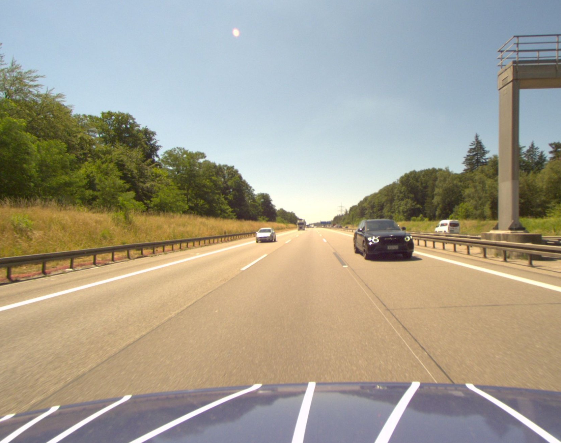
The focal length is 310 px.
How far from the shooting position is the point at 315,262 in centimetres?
1366

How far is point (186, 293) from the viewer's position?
818cm

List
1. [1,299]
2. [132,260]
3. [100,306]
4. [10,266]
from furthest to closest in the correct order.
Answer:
[132,260] → [10,266] → [1,299] → [100,306]

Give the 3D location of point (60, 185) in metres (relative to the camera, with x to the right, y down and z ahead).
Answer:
(-18.59, -3.06, 28.69)

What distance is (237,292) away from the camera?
26.2 ft

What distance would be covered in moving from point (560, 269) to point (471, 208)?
74.8 meters

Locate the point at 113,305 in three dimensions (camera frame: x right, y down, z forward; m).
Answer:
(-3.74, 1.91, 7.38)

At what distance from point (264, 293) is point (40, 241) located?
12.9m

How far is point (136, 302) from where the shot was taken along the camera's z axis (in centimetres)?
751

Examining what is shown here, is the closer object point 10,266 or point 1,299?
point 1,299

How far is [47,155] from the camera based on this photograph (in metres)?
29.6

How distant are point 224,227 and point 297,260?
92.9 feet

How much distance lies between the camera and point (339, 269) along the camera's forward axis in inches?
432

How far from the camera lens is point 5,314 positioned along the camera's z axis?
7489 millimetres

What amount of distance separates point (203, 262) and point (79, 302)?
7584 millimetres

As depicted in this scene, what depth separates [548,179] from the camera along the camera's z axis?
188ft

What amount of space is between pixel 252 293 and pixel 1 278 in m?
9.40

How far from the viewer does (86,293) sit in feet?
29.6

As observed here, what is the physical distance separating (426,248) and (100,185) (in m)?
34.1

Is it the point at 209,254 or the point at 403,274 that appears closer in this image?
the point at 403,274

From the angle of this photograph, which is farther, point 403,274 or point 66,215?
point 66,215

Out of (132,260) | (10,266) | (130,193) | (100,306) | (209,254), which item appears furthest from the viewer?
(130,193)

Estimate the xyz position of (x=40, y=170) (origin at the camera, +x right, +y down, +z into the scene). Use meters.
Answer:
(-19.11, -4.07, 27.15)
